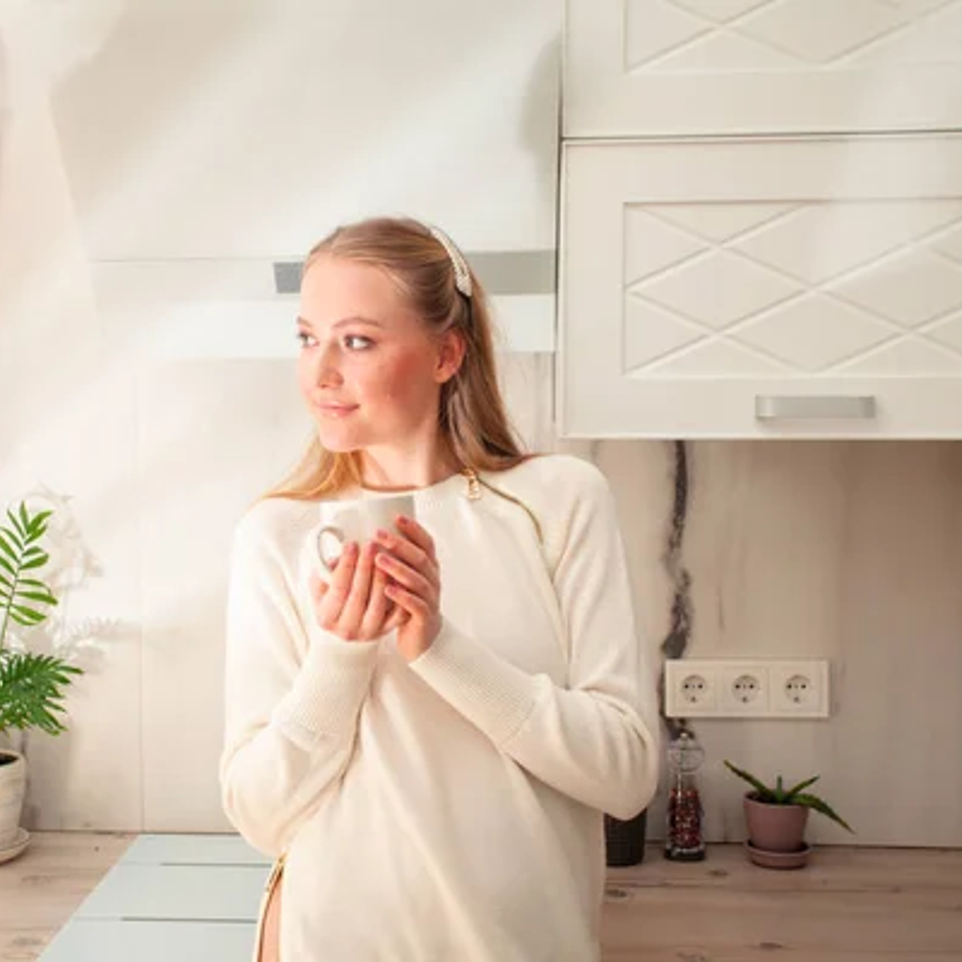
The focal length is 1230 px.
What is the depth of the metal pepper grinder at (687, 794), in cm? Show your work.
Edges: (685, 728), (685, 861)
Physical size ≈ 19.6 cm
Size in the image = 861 - 728 = 133 px
Depth = focal length × physical size / size in the image = 1230 × 19.6 / 133 = 181.3 cm
